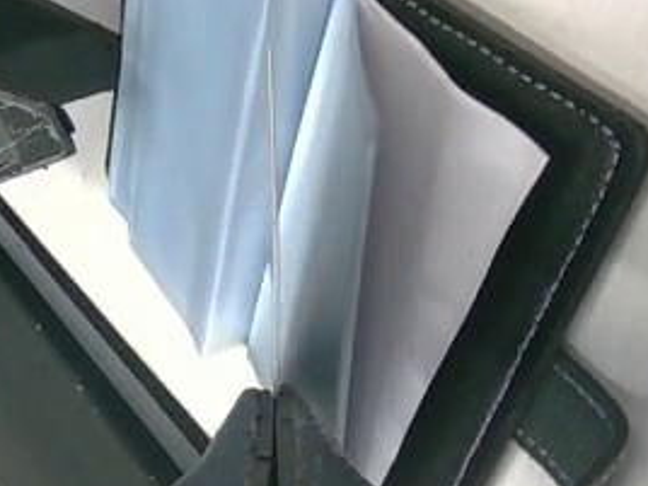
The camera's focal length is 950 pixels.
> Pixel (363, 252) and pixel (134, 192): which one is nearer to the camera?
Pixel (363, 252)
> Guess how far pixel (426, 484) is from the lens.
7.3 inches
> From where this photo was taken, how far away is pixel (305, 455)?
4.3 inches
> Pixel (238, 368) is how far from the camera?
9.8 inches
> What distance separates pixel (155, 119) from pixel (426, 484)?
4.3 inches
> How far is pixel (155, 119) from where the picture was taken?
9.1 inches
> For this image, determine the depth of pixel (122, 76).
9.7 inches
